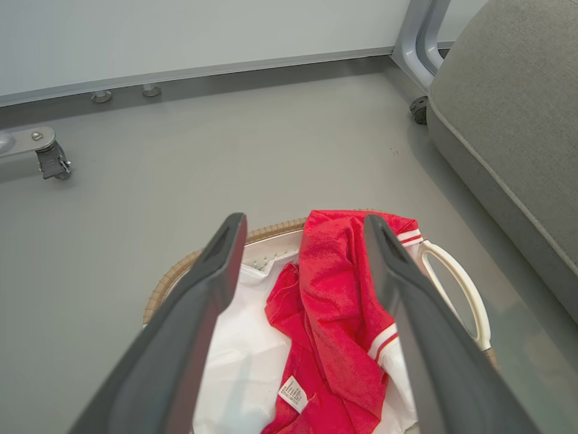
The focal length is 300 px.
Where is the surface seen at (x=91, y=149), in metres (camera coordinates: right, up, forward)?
(-0.359, 0.122, 0.530)

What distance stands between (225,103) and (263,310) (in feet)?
1.497

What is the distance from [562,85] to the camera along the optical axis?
31.3 cm

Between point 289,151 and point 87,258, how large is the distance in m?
0.377

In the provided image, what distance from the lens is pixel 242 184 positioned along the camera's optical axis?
20.43 inches

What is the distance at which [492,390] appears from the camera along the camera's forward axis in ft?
0.167

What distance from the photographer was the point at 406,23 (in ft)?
2.013

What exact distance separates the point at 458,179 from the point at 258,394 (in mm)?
520

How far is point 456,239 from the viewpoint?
1.631ft

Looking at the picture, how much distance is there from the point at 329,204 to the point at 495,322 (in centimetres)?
31.3

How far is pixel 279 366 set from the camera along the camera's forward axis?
1.077 ft

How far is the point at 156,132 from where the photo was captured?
0.564 meters

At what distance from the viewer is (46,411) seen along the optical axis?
336 mm

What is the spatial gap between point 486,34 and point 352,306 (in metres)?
0.415

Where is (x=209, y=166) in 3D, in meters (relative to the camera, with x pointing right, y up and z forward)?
(-0.143, 0.093, 0.534)

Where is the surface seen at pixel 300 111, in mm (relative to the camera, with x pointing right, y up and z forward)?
(25, 232, 632)

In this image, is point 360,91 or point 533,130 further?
point 360,91

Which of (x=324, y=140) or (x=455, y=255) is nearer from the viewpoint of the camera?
(x=455, y=255)

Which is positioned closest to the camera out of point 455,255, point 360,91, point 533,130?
point 533,130

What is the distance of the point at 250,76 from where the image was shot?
68.3cm

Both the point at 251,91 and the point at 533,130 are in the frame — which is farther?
the point at 251,91

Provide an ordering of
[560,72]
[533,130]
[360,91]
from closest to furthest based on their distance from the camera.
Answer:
[560,72], [533,130], [360,91]

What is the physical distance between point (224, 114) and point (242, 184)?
18.8 cm
